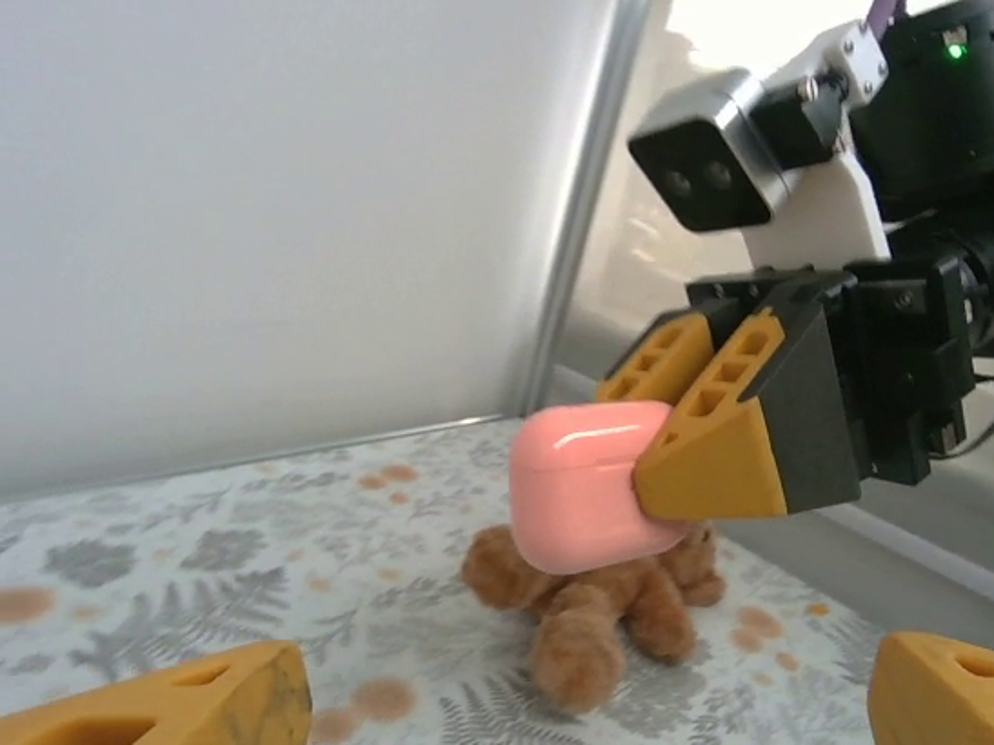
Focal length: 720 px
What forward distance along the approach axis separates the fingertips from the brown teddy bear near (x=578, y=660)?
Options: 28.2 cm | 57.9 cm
28.2 cm
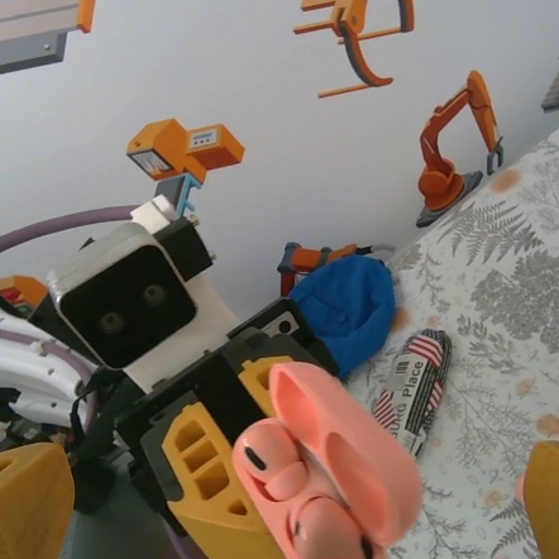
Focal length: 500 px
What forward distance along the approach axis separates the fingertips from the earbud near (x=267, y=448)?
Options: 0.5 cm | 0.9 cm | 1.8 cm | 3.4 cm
3.4 cm
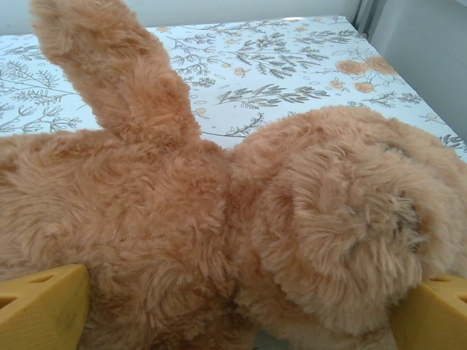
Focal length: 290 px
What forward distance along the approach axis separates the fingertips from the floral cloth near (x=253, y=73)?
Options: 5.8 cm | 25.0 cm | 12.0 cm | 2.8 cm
25.0 cm
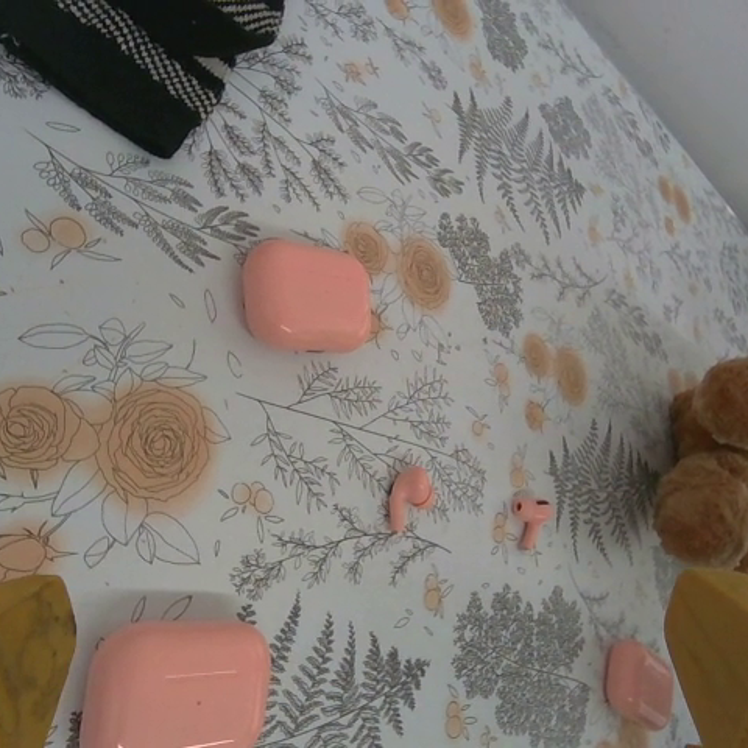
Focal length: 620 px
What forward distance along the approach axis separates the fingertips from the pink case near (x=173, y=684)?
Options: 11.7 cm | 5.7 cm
5.7 cm
